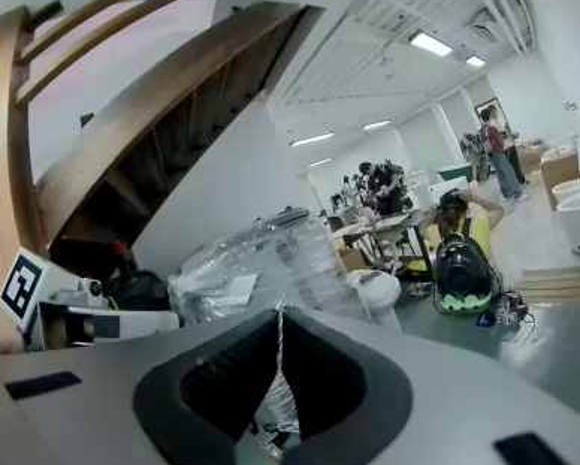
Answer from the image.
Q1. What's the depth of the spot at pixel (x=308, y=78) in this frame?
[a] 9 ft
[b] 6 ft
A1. a

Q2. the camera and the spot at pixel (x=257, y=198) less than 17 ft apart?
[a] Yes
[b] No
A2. a

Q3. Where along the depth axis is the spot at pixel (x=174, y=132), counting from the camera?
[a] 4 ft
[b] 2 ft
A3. a

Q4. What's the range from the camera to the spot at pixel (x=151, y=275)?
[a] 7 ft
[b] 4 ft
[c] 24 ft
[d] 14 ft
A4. b

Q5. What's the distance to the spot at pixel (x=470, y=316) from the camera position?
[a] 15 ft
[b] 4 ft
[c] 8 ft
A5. b

